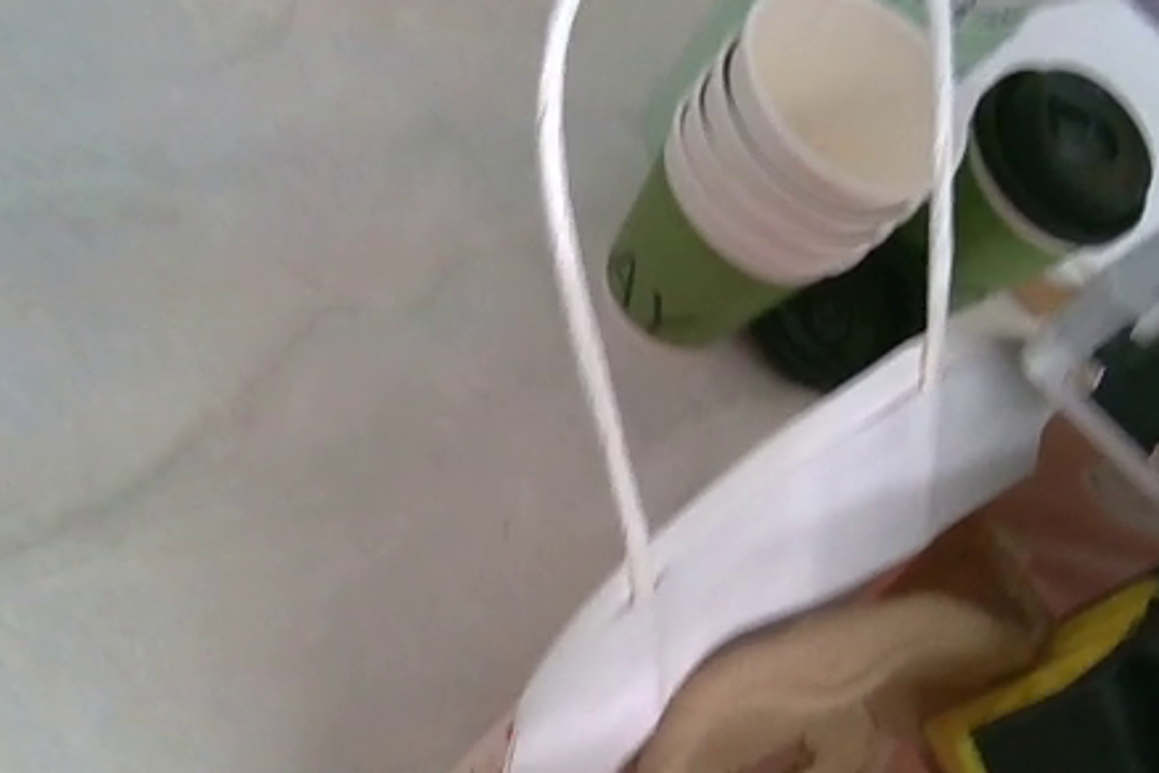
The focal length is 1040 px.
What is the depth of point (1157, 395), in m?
0.166
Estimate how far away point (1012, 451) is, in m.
0.216
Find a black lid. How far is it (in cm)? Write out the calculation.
Position in the image: (1065, 152)
Opposite edges: (1001, 79), (1129, 228)
Span in pixels = √((1129 - 1001)² + (228 - 79)²) = 196 px
True span ≈ 8.4 cm
Distance from the camera = focal length · true span / span in pixels = 1040 · 8.4 / 196 = 44.6 cm
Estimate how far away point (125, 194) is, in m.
0.411
